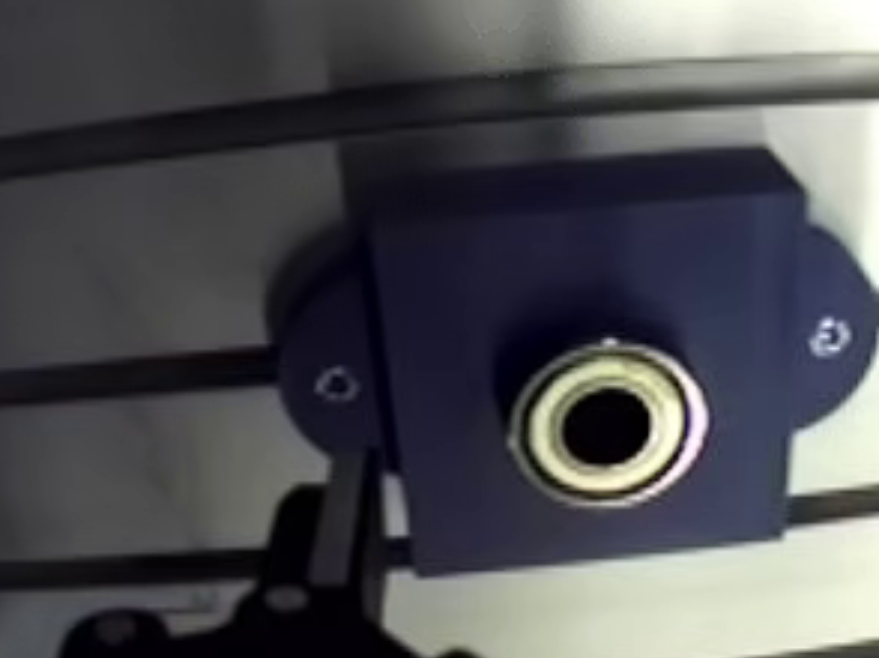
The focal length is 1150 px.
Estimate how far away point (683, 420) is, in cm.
20.1
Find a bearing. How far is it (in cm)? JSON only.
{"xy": [614, 357], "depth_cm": 19.5}
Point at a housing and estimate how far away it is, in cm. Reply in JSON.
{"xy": [488, 261], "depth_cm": 19.3}
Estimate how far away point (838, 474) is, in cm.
24.7
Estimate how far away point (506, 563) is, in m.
0.22
